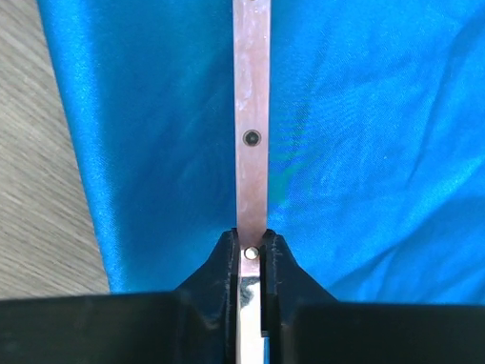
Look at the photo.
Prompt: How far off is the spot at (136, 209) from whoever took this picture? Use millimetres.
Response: 142

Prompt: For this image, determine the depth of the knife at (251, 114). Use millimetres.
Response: 128

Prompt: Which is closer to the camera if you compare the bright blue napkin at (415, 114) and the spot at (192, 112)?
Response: spot at (192, 112)

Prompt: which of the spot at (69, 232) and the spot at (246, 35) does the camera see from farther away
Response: spot at (69, 232)

